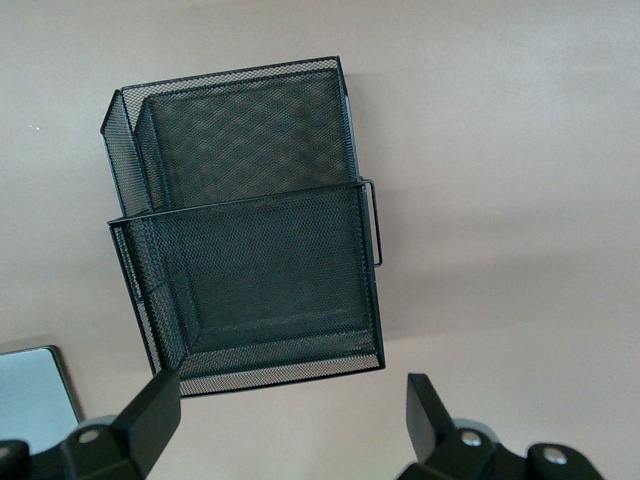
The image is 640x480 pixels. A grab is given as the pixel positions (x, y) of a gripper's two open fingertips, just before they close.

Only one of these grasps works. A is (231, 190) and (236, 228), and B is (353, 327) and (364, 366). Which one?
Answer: A

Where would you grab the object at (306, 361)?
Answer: [[240, 187], [247, 228]]

